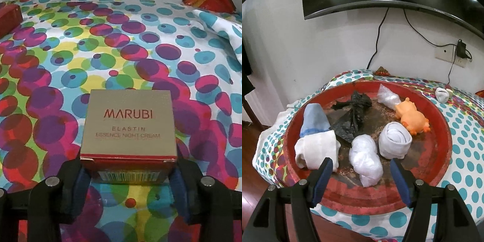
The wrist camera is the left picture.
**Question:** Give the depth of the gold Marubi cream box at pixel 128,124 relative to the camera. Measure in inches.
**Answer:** 3.7 in.

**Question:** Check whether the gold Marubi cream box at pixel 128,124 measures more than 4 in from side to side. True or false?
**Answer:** False.

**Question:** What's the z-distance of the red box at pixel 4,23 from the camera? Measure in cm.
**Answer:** 19.7 cm.

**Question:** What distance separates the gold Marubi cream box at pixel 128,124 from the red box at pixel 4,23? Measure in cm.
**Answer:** 21.9 cm.

